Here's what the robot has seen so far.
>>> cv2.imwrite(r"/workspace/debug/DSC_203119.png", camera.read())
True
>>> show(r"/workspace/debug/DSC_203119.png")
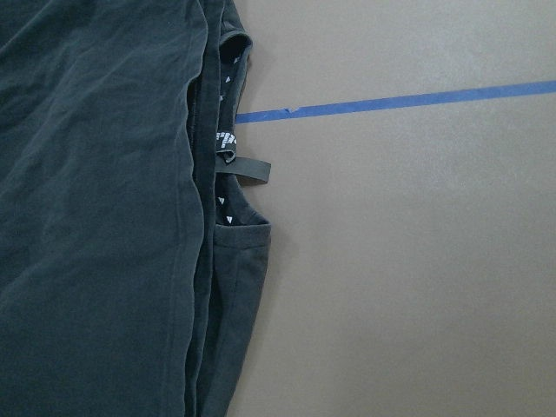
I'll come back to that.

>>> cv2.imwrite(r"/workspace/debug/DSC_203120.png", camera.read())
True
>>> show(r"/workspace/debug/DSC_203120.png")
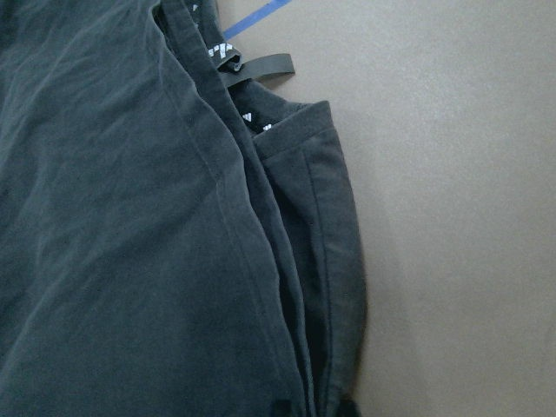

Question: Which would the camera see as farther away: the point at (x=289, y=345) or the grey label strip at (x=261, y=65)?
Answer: grey label strip at (x=261, y=65)

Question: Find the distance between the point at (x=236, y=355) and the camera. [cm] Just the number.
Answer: 17.1

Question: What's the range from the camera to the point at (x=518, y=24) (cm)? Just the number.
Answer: 19.2

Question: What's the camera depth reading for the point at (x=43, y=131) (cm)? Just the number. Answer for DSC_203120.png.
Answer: 28.1

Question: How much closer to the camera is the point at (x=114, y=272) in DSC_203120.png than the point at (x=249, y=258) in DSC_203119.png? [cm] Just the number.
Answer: 6.1

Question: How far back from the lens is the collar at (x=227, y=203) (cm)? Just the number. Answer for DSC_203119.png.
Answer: 30.5

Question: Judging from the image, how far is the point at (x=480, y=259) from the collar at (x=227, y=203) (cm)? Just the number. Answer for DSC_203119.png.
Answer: 17.8

